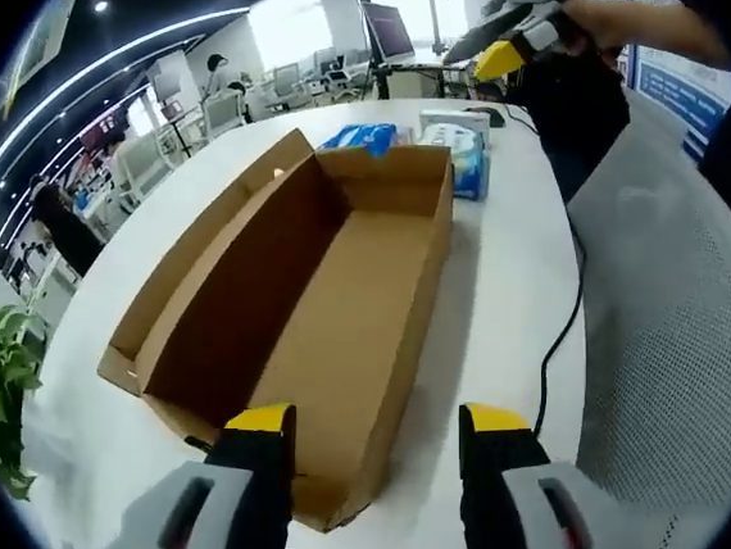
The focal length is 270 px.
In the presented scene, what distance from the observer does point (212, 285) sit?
0.188 meters

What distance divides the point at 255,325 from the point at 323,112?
75.1 cm

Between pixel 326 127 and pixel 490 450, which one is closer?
pixel 490 450

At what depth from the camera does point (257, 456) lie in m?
0.064

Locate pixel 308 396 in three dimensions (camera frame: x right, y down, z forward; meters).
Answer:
(-0.046, 0.097, 0.198)

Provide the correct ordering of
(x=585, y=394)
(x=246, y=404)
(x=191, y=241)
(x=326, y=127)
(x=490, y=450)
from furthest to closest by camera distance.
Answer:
(x=326, y=127) > (x=191, y=241) > (x=246, y=404) > (x=585, y=394) > (x=490, y=450)

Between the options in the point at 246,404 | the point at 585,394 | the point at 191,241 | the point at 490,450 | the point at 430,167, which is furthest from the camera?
the point at 191,241

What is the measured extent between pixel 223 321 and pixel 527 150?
514 millimetres

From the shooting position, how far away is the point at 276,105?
335.2cm

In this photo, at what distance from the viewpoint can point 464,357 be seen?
0.642 ft

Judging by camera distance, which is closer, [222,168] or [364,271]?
[364,271]

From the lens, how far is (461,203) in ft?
1.029

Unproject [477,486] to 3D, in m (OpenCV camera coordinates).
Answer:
(0.034, 0.065, 0.059)

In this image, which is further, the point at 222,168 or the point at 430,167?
the point at 222,168

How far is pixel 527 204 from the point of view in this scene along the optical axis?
294 millimetres

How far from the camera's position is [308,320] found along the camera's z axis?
9.74 inches

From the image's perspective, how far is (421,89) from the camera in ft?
7.246

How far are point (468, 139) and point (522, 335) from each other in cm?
25.4

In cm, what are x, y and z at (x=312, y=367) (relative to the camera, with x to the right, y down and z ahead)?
(-4.5, 7.7, 21.5)

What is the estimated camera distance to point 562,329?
0.615 feet

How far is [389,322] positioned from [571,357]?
164mm

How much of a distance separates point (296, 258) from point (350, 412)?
0.159 m

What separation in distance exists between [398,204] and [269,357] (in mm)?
213
